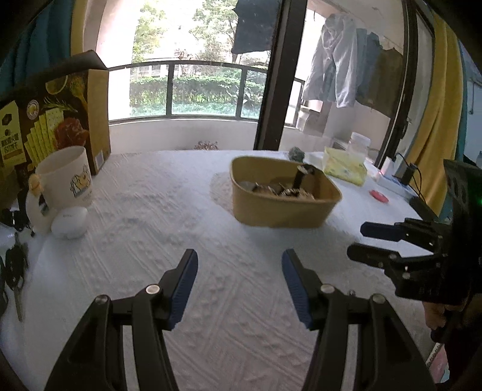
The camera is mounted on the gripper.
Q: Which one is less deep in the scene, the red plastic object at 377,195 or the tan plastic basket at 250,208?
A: tan plastic basket
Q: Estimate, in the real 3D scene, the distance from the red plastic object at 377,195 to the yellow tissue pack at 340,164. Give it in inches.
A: 5.0
